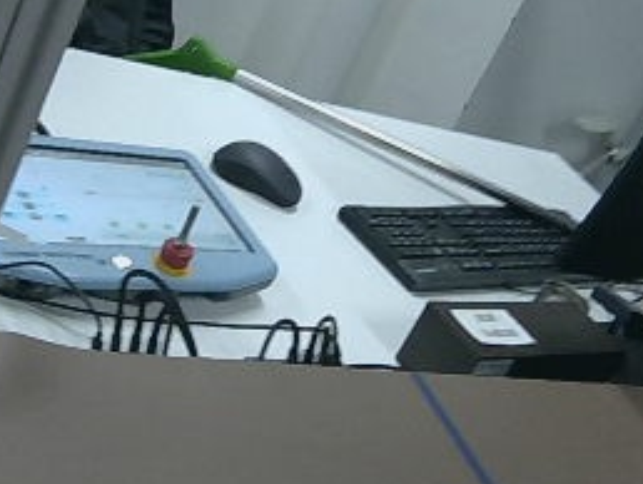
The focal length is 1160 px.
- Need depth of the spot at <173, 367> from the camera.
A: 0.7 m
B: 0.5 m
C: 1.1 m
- A
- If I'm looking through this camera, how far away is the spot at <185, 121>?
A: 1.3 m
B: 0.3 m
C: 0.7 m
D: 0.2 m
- A
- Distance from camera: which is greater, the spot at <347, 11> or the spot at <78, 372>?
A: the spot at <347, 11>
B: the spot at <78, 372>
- A
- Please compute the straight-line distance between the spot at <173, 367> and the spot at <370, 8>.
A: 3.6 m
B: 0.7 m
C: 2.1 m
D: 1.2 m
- C
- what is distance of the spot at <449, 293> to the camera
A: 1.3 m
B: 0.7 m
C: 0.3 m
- A
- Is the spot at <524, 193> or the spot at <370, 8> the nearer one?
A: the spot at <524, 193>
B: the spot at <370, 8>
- A
